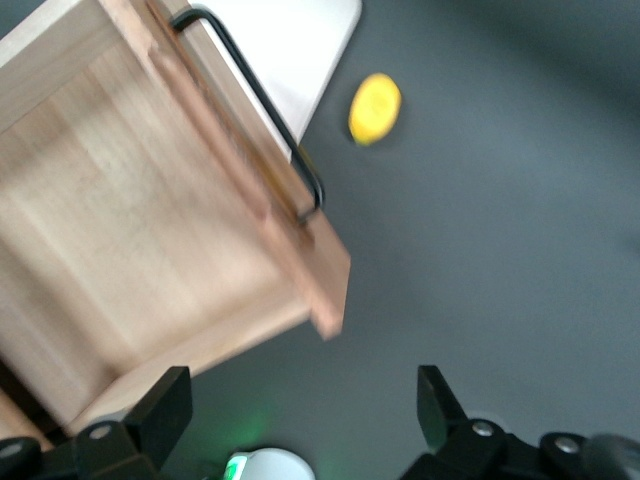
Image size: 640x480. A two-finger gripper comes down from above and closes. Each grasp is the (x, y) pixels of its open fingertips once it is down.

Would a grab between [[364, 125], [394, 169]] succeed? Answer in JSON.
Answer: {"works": false, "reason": "finger_hits_object"}

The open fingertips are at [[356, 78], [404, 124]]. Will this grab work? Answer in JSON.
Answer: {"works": true}

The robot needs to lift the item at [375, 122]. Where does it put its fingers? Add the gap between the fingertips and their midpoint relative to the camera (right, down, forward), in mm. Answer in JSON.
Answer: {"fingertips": [[348, 98], [399, 122]], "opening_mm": 73, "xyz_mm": [64, -169, 502]}

